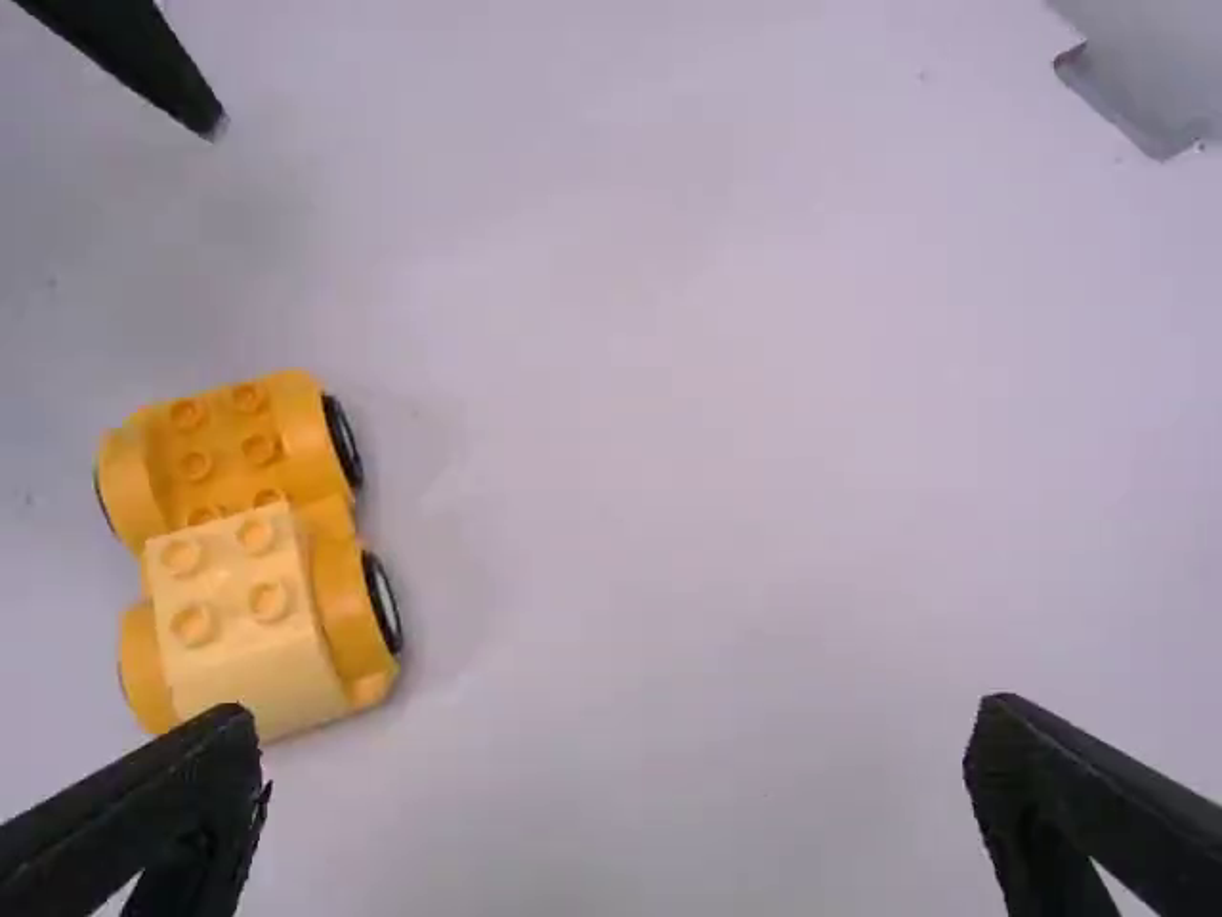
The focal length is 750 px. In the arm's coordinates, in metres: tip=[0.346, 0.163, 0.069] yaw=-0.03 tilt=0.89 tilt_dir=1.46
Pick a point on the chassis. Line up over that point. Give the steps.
Chassis: pixel (239, 449)
Spot straight below the gripper: (582, 778)
Gap right in the picture ~ -0.092 m
Gap up in the picture ~ 0.078 m
Picture right, in the arm's axes = (cos(yaw), sin(yaw)) = (cos(-0.03), sin(-0.03)) = (1.000, -0.030)
Picture up, in the arm's axes = (-sin(yaw), cos(yaw)) = (0.030, 1.000)
Move = gap right * picture right + gap up * picture up = -0.092 * (1.000, -0.030) + 0.078 * (0.030, 1.000) = (-0.090, 0.081) m
Target = tip + move = (0.346, 0.163) + (-0.090, 0.081) = (0.256, 0.244) m
Length of the move = sqrt((-0.090)**2 + 0.081**2) = 0.121 m
Lined up to begin with (within 0.02 m)? 0.121 >= 0.02, so no
